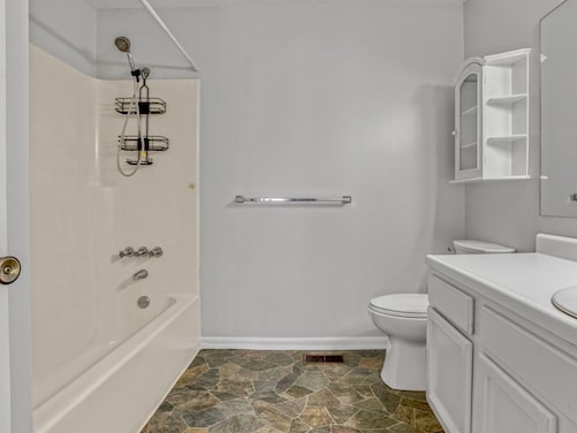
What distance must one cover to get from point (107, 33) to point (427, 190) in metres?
2.44

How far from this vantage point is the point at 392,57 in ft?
7.71

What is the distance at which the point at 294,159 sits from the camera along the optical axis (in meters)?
2.42

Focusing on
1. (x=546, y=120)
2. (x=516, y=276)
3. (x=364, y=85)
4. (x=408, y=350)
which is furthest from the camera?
(x=364, y=85)

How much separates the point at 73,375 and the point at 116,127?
4.89ft

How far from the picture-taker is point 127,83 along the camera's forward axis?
2414mm

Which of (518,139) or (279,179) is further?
(279,179)

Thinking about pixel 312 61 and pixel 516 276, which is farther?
pixel 312 61

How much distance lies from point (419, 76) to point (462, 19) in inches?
18.8

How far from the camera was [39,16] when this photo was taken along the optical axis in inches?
79.5

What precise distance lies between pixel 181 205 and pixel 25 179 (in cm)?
174

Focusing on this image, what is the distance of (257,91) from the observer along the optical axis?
241 centimetres

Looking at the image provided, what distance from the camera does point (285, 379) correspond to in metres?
2.05

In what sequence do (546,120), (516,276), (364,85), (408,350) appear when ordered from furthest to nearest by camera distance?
(364,85) → (408,350) → (546,120) → (516,276)

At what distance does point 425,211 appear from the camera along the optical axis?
7.83ft

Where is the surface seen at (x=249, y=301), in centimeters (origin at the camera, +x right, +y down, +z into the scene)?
(-26, 58, 249)

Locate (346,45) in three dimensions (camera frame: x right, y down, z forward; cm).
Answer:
(39, -115, 237)

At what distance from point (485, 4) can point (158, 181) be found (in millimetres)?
2323

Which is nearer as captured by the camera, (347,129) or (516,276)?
(516,276)

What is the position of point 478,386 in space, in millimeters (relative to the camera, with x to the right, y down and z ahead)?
(591, 527, 1105)

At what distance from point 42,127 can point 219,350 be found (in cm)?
168

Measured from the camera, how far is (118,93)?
2.42 m

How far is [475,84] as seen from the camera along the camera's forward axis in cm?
193
